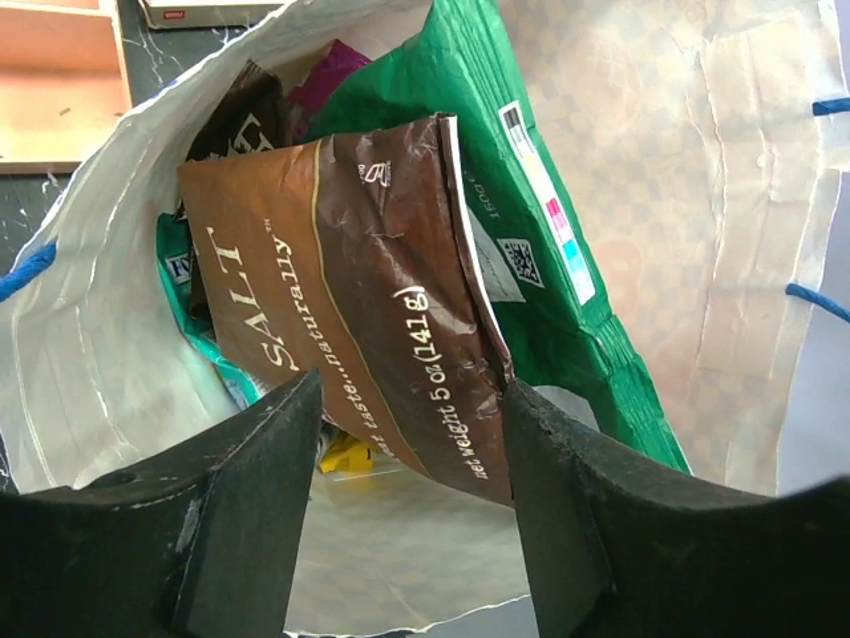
Which side of the green snack packet located at [509, 162], left or right from the camera's view, is farther from the dark brown packet located at [326, 233] for a hand to reach in?
=> Right.
If the green snack packet located at [509, 162] were pushed straight away from the dark brown packet located at [326, 233], which way would it move from the camera's view, right or left?
=> Right.
